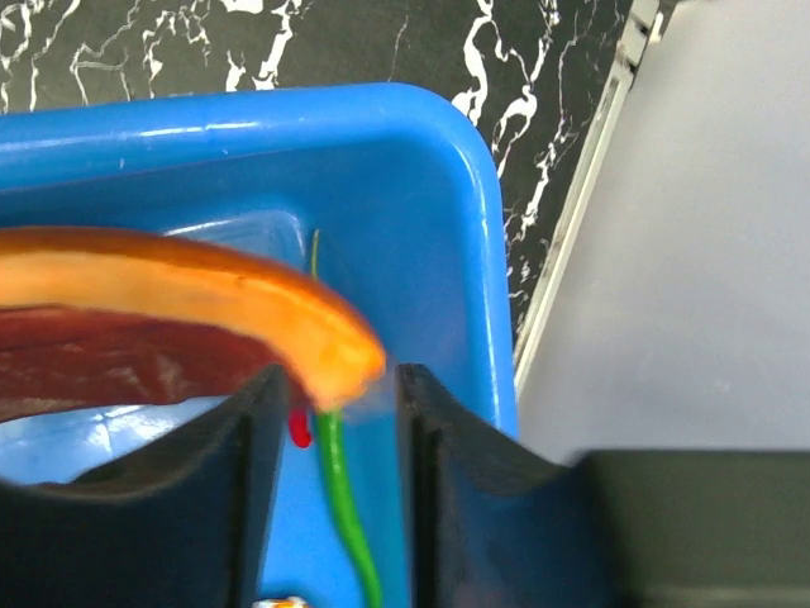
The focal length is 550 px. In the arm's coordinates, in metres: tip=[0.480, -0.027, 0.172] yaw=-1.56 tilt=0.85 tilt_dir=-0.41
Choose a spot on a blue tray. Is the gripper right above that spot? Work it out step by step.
Blue tray: at (151, 152)
Going straight down, the gripper lands at: (225, 310)
Error right in the picture: about -0.043 m
Error up in the picture: about 0.059 m
Picture right, in the arm's axes = (cos(yaw), sin(yaw)) = (cos(-1.56), sin(-1.56)) = (0.011, -1.000)
Picture up, in the arm's axes = (-sin(yaw), cos(yaw)) = (1.000, 0.011)
Move = error right * picture right + error up * picture up = -0.043 * (0.011, -1.000) + 0.059 * (1.000, 0.011) = (0.059, 0.044) m
Target = tip + move = (0.480, -0.027) + (0.059, 0.044) = (0.539, 0.017) m
Length of the move = sqrt(0.059^2 + 0.044^2) = 0.074 m
Lined up (within 0.02 m)? 0.074 >= 0.02, so no
